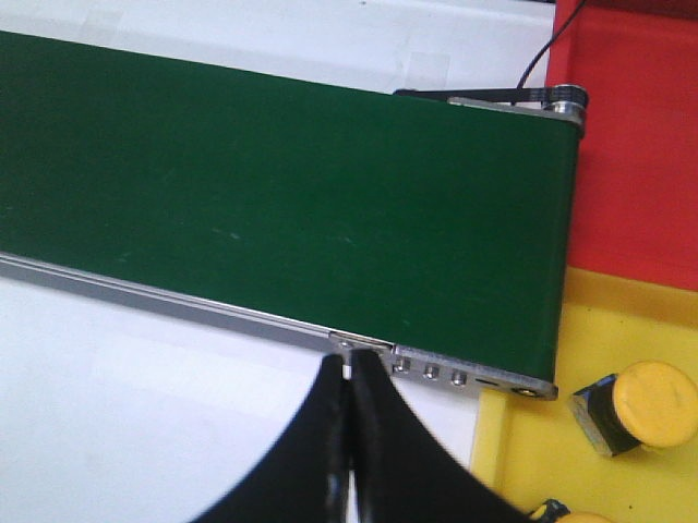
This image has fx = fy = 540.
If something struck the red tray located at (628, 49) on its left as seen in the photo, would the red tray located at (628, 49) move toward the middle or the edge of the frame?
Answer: The edge
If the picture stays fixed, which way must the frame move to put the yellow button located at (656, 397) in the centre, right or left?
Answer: Right
